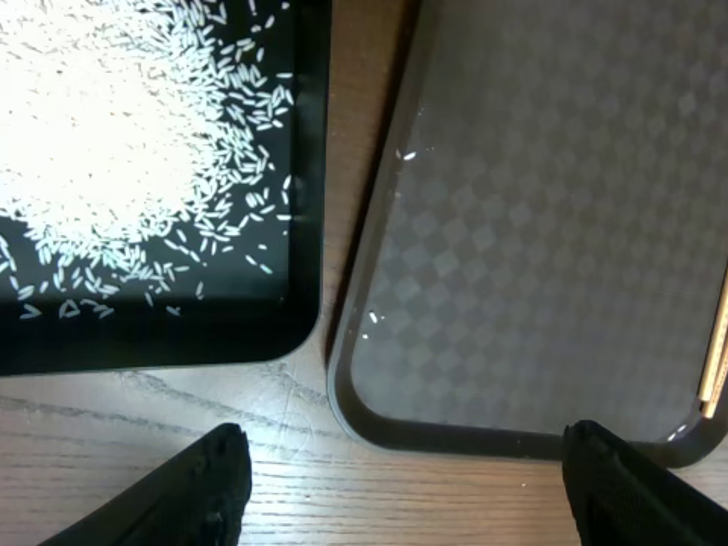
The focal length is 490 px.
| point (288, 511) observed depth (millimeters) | 280 |
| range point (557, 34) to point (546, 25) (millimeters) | 8 |
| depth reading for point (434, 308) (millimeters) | 270 |
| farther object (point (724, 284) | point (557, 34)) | point (724, 284) |
